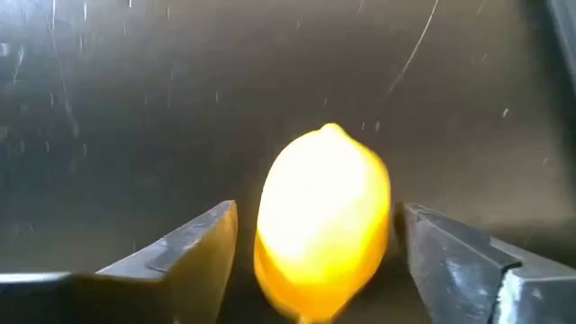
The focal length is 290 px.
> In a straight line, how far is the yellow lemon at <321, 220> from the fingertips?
13 mm
